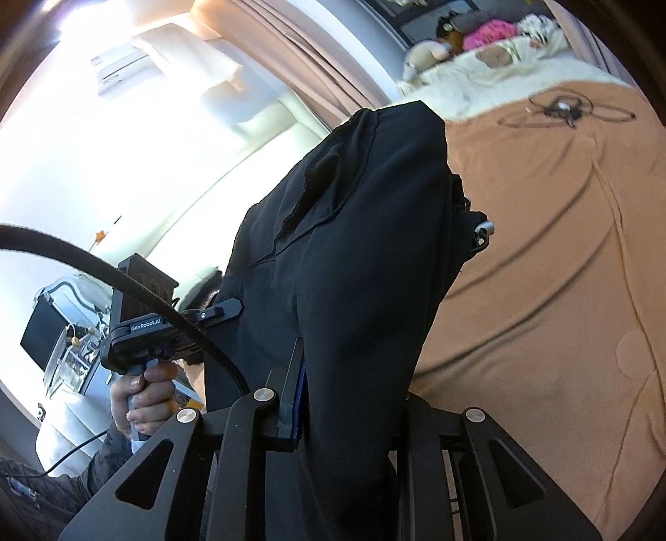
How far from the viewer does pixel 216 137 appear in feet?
3.856

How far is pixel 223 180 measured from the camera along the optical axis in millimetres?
1163

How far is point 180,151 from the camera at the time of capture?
1.049m

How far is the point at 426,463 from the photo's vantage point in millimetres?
53

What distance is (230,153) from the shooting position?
120.9 cm

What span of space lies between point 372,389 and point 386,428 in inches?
0.54

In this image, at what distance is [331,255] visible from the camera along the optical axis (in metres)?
0.092

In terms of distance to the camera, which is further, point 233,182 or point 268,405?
point 233,182

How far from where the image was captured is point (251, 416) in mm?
73

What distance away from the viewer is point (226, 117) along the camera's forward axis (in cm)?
122.8

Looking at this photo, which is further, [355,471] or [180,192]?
[180,192]

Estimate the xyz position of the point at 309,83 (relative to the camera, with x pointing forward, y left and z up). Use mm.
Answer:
(1238, 131, 1213)

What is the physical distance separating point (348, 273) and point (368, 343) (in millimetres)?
24

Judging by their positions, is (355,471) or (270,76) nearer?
(355,471)

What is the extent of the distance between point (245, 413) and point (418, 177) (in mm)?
105

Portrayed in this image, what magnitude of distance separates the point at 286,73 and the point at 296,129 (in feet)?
1.323

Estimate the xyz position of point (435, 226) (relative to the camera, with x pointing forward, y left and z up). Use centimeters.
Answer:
(8.7, -3.7, 2.1)

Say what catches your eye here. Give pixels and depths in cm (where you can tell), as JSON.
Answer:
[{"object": "black cable", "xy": [83, 262]}, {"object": "pants", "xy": [354, 250], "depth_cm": 8.9}]
